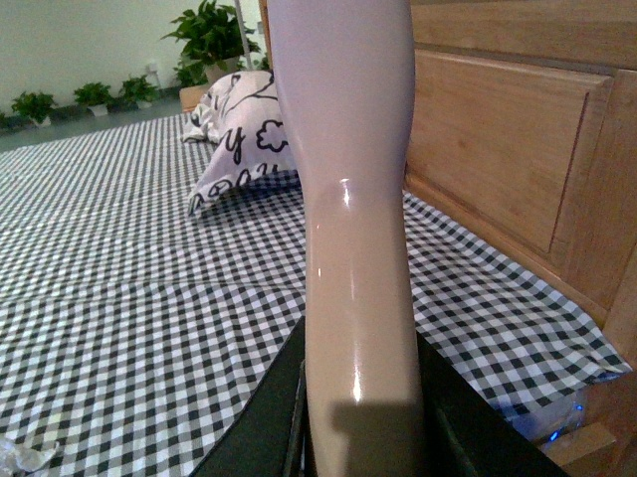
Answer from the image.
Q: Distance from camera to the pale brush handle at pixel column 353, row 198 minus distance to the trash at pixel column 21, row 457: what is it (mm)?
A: -260
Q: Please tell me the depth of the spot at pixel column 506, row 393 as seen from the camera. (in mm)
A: 368
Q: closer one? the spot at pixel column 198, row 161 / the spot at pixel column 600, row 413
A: spot at pixel column 600, row 413
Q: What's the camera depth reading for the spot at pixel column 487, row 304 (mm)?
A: 460
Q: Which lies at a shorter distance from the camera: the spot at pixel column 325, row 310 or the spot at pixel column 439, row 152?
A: spot at pixel column 325, row 310
